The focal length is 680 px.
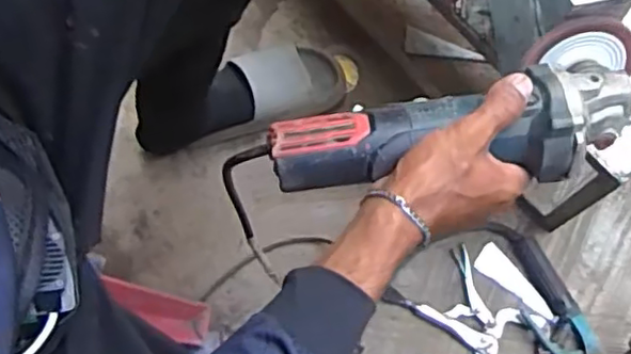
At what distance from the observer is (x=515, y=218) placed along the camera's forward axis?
1.003m

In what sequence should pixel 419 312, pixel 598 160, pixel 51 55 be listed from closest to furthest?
1. pixel 51 55
2. pixel 598 160
3. pixel 419 312

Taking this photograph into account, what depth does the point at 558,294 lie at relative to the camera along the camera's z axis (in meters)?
0.949

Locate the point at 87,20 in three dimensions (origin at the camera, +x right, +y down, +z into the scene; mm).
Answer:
(-175, -121, 557)

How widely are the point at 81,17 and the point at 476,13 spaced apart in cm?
41.7

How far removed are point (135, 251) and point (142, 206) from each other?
6.9 centimetres

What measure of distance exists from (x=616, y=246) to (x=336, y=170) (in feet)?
2.219

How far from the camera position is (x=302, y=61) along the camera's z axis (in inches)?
42.02

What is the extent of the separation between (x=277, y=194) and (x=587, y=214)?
1.559 feet

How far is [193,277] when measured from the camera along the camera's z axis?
104.1 centimetres

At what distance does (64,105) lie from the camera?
22.09 inches

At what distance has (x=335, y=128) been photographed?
471 millimetres

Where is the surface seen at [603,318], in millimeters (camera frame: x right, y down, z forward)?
(425, 209, 956)

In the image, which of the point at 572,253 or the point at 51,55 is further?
the point at 572,253

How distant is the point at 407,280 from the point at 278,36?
450 mm

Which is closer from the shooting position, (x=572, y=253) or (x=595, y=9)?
(x=595, y=9)

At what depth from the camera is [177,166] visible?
1079 mm

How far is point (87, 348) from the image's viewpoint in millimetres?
500

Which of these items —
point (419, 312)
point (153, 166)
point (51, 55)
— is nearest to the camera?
point (51, 55)

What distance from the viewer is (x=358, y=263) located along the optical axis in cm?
41.6

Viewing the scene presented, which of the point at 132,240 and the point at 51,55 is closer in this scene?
the point at 51,55

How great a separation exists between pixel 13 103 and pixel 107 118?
0.067 metres

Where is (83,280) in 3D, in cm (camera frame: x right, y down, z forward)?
(-17.2, 7.9, 53.1)
